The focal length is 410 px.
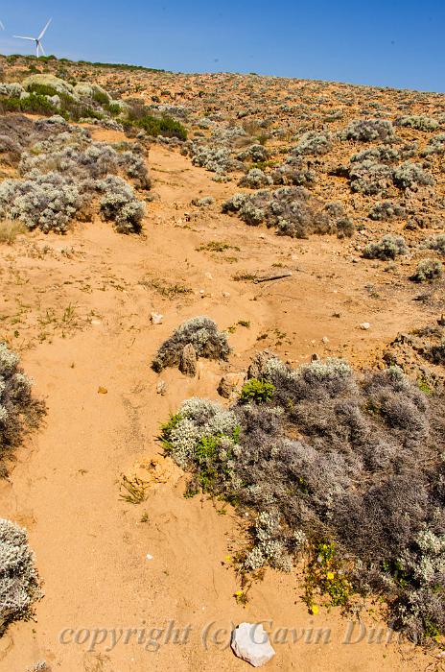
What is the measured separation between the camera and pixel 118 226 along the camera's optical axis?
1260 centimetres

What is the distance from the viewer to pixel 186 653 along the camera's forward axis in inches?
151

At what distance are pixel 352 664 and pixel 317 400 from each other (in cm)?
313

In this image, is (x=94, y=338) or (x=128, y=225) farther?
(x=128, y=225)

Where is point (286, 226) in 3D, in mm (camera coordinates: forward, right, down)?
(13961, 2176, -3746)

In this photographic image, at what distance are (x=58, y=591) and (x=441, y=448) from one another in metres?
4.88

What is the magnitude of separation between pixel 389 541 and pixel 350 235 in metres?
11.3

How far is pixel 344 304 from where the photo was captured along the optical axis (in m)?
9.59

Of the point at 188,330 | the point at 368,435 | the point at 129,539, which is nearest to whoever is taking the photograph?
the point at 129,539

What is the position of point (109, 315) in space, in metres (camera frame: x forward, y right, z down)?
(8.70, -2.40, -0.44)

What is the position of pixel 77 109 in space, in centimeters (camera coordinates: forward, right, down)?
(2512, -892, -1387)

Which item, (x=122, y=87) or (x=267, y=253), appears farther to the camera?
(x=122, y=87)

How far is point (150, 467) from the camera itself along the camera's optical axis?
5414 mm

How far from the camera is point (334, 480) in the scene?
4.95m

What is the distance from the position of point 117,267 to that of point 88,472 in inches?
257

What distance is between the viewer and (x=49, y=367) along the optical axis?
7.05 meters

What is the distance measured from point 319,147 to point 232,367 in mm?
17475

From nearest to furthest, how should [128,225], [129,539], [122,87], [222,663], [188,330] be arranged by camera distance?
[222,663] → [129,539] → [188,330] → [128,225] → [122,87]

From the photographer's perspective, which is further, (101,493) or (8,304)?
(8,304)

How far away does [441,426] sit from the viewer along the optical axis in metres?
5.69

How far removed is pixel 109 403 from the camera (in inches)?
260

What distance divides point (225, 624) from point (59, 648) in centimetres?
156

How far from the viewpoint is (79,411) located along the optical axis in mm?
6371
